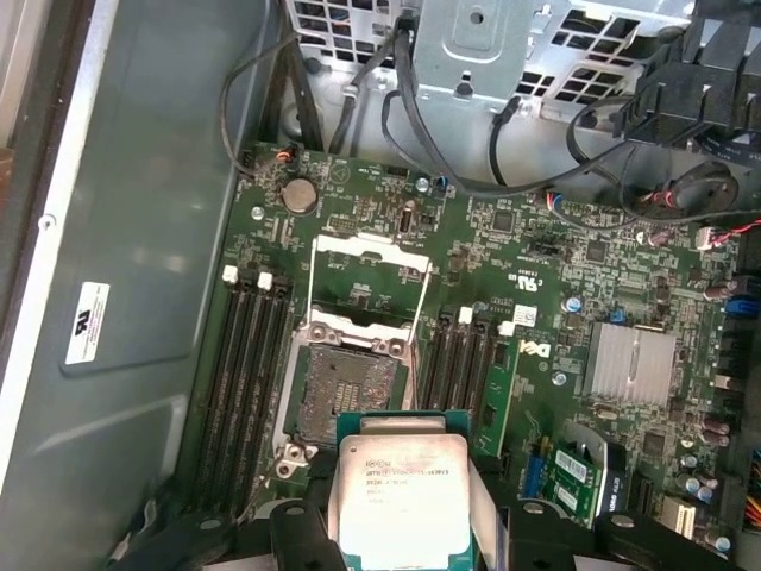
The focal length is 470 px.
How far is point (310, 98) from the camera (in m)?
0.30
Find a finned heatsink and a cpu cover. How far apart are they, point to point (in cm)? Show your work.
Finned heatsink: pixel (630, 363), depth ≈ 26.7 cm
Cpu cover: pixel (371, 248), depth ≈ 28.2 cm
Gap in the image plane ≈ 16.2 cm
Depth gap = 28.2 - 26.7 = 1.5 cm
Total distance = sqrt(gap in the image plane^2 + depth gap^2) = sqrt(16.2^2 + 1.5^2) = 16.3 cm
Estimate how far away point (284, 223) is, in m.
0.28
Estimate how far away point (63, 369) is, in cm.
16.4
